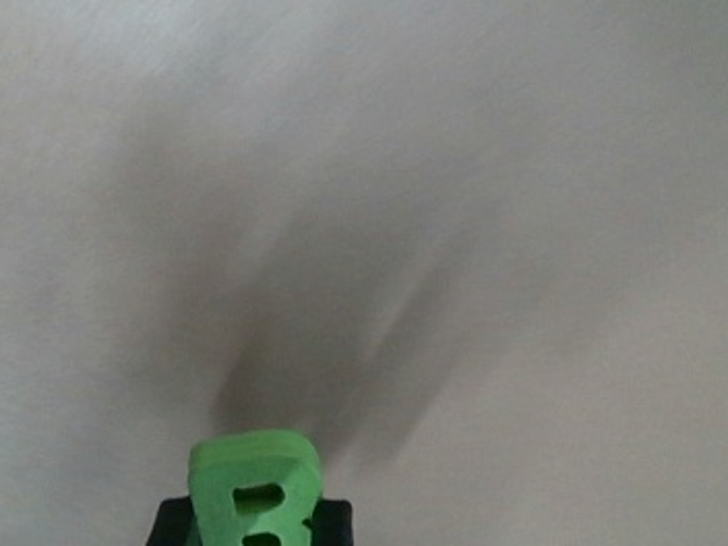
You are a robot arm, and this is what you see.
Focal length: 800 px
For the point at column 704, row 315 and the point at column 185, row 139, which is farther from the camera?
point at column 704, row 315
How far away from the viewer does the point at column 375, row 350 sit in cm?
17.6
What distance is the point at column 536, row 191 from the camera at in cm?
17.4
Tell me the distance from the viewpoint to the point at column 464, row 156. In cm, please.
16.9
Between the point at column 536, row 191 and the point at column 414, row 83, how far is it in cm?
3.5
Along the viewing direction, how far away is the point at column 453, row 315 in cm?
17.8
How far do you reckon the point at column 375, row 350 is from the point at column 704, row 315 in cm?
7.7
